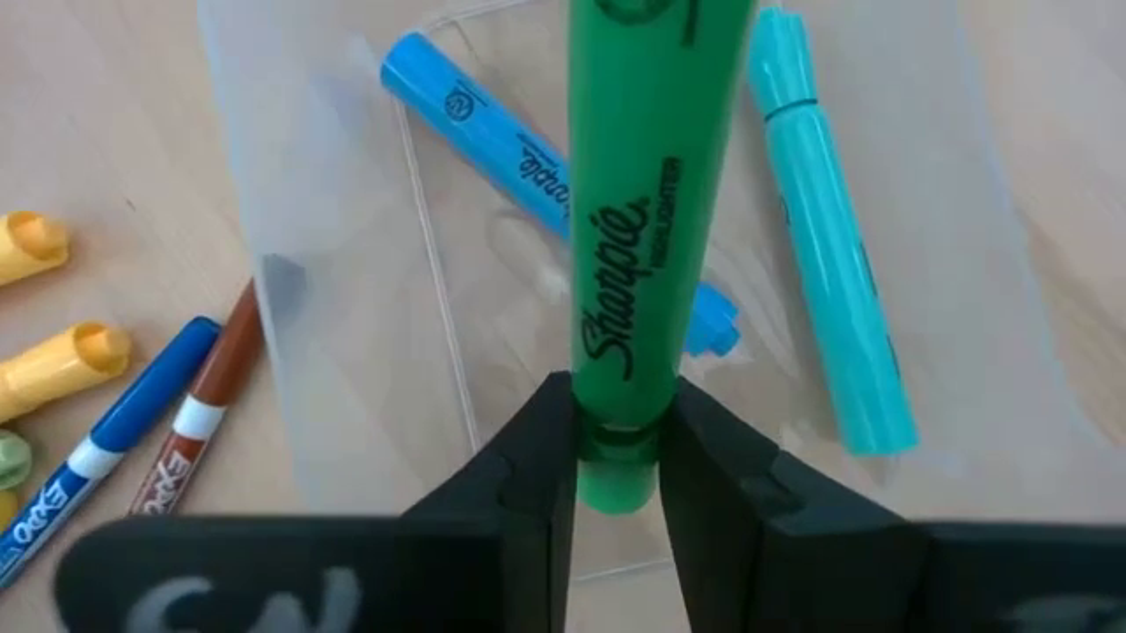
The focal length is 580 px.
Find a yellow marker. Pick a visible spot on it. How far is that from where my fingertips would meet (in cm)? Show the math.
Where the fingertips would meet: at (617, 416), depth ≈ 10.9 cm
Yellow marker: at (80, 357), depth ≈ 16.0 cm
Ahead = object depth - fingertip depth = 16.0 - 10.9 = 5.1 cm
Right of the fingertips ≈ -14.6 cm
Down from the fingertips ≈ -0.7 cm
Total distance = sqrt(ahead^2 + right^2 + down^2) = sqrt(5.1^2 + (-14.6)^2 + (-0.7)^2) = 15.5 cm
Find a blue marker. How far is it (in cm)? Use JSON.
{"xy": [159, 385], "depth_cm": 16.3}
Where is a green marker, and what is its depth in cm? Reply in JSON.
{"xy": [655, 46], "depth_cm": 5.3}
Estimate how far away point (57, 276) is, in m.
0.173
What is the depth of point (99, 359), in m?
0.163
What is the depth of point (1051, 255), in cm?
15.6
